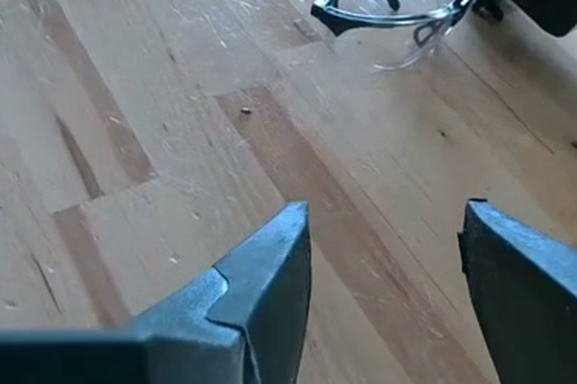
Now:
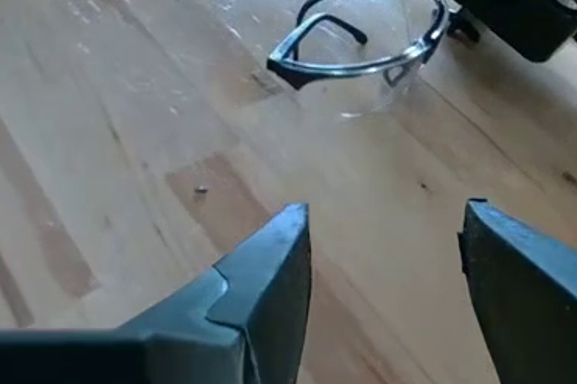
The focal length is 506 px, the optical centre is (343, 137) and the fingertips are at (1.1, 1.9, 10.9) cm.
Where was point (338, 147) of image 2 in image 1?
[369, 93]
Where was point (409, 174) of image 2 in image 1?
[431, 123]
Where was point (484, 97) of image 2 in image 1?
[503, 67]
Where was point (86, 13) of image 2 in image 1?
out of view
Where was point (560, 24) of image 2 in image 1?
out of view
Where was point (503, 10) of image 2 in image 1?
out of view
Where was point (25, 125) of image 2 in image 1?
[96, 40]
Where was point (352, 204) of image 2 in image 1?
[379, 141]
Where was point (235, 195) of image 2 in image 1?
[276, 119]
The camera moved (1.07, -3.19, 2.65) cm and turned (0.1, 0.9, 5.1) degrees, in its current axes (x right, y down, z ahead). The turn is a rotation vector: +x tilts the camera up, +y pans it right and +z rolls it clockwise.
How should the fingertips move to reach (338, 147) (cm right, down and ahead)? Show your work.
Same point in image 1: (369, 93)
Lens distortion: small
With the camera's turn undone = (369, 93) rotated by (-0.1, -0.9, -5.1) degrees = (357, 92)
Shift in y = 92 - 147 = -55 px
Pixels from centre = 92 - 137 = -45 px
Depth = (focal length * move down - pixels from centre * move ahead) / shift = (506 * (-3.19) - (-45) * 2.65) / (-55) = (-1614.14 - (-119.25)) / (-55) = -1494.89 / (-55) = 27.2 cm
Right of the camera = (x - centre x) * depth / focal length = (338 - 343) * 27.2 / 506 = -0.3 cm
Down from the camera = (y - centre y) * depth / focal length = (147 - 137) * 27.2 / 506 = 0.5 cm
From the fingertips = (right, down, depth) - fingertips = (-0.3, 0.5, 27.2) - (1.1, 1.9, 10.9) = (-1.4, -1.4, 16.3) cm
Between the fingers? no
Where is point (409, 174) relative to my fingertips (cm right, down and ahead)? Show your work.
Same point in image 1: (431, 123)
Lens distortion: small
With the camera's turn undone = (431, 123) rotated by (-0.1, -0.9, -5.1) degrees = (421, 117)
Shift in y = 117 - 174 = -57 px
Pixels from centre = 117 - 137 = -20 px
Depth = (focal length * move down - pixels from centre * move ahead) / shift = (506 * (-3.19) - (-20) * 2.65) / (-57) = (-1614.14 - (-53)) / (-57) = -1561.14 / (-57) = 27.4 cm
Right of the camera = (x - centre x) * depth / focal length = (409 - 343) * 27.4 / 506 = 3.6 cm
Down from the camera = (y - centre y) * depth / focal length = (174 - 137) * 27.4 / 506 = 2.0 cm
From the fingertips = (right, down, depth) - fingertips = (3.6, 2.0, 27.4) - (1.1, 1.9, 10.9) = (2.5, 0.1, 16.5) cm
Between the fingers? no
